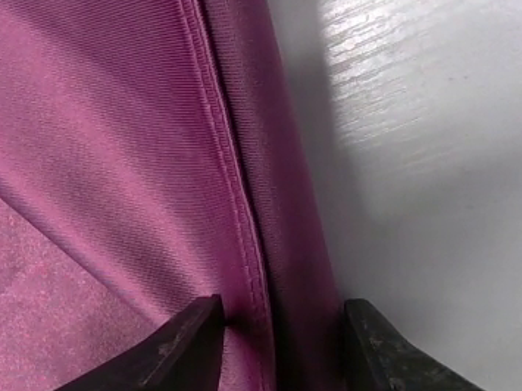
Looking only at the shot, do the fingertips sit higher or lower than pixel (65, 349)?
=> Higher
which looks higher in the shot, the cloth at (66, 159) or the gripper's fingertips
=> The cloth at (66, 159)
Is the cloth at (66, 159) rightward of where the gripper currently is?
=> No
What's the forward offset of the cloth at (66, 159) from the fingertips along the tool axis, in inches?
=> Approx. 1.4 in
